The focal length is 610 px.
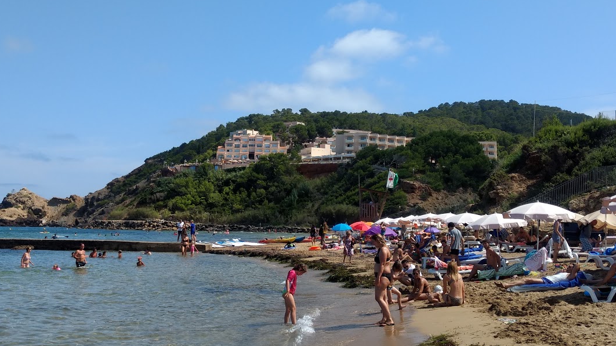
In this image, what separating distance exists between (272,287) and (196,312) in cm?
507

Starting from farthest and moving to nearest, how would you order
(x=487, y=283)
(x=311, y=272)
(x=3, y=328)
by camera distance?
1. (x=311, y=272)
2. (x=487, y=283)
3. (x=3, y=328)

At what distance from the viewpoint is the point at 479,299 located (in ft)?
36.7

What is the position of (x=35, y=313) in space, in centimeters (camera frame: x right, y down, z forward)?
(-554, 287, 1226)

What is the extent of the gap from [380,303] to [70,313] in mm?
6541

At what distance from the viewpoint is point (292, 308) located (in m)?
10.8

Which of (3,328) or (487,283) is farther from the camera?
(487,283)

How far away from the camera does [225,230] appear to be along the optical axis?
260 ft

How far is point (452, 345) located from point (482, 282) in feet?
20.1

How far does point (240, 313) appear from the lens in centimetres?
1237

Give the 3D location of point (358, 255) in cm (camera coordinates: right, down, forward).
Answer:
(212, 349, 2598)

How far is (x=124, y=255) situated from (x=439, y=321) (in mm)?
26117

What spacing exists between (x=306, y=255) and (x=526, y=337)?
21815 mm

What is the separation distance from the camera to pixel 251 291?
16.3 m

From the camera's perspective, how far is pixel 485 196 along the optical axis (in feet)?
142

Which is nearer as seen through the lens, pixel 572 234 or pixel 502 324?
pixel 502 324

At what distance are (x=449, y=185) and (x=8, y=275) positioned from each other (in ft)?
180

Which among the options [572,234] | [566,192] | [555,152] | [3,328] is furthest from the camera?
[555,152]

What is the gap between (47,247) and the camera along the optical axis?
38.2m

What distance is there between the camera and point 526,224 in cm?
2340

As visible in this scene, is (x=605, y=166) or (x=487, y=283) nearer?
(x=487, y=283)

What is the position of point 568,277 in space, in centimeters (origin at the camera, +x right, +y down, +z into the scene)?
(444, 177, 1070)

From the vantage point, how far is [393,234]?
28.5 m
